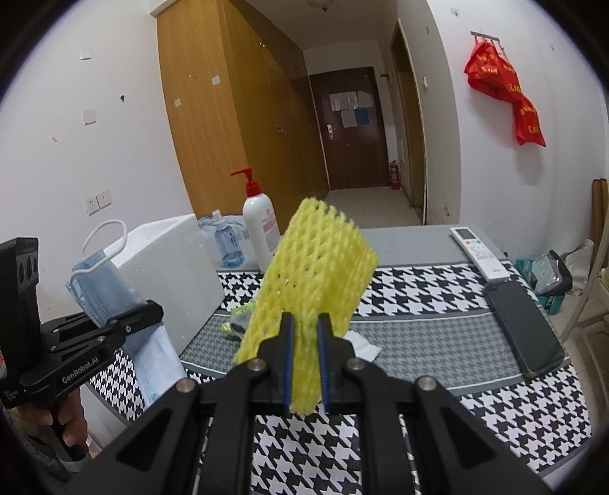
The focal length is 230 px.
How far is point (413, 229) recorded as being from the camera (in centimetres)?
49.0

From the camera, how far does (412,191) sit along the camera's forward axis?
2537 mm

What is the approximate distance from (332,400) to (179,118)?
1864 millimetres

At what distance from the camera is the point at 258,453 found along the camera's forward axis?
0.529 ft

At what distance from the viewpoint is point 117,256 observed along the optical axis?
0.325m

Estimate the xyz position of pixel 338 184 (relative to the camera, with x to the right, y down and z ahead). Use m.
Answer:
(0.576, -1.265, 3.795)

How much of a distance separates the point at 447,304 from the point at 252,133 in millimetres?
1584

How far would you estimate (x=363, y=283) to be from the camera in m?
0.138

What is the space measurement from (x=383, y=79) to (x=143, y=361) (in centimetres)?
404.5

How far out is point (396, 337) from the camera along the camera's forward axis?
0.259 m

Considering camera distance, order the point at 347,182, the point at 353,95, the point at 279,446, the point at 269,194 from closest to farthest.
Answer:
the point at 279,446
the point at 269,194
the point at 353,95
the point at 347,182

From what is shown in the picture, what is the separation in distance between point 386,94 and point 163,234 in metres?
3.851

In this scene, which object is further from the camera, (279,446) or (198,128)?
(198,128)

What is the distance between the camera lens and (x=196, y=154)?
1420mm

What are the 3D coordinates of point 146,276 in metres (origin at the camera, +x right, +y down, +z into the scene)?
(-0.200, 0.022, 0.244)

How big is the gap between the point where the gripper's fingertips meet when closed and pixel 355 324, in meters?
0.183

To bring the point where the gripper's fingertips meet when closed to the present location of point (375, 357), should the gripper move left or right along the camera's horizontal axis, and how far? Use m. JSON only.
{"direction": "right", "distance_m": 0.077}

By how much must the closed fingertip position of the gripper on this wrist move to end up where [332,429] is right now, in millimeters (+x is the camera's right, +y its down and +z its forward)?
(25, 124, 47)

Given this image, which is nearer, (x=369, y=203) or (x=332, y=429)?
(x=332, y=429)

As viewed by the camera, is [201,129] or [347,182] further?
[347,182]

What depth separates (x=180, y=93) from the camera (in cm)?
117.7

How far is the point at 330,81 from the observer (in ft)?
9.528

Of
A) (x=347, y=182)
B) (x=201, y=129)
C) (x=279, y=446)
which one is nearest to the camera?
(x=279, y=446)

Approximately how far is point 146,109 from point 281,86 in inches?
54.27

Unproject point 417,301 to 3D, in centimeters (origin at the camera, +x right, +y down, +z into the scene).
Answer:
(15.9, 6.0, 30.1)

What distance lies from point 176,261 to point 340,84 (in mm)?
3864

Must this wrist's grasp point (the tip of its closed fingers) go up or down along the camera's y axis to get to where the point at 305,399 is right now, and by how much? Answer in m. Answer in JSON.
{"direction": "down", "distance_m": 0.038}
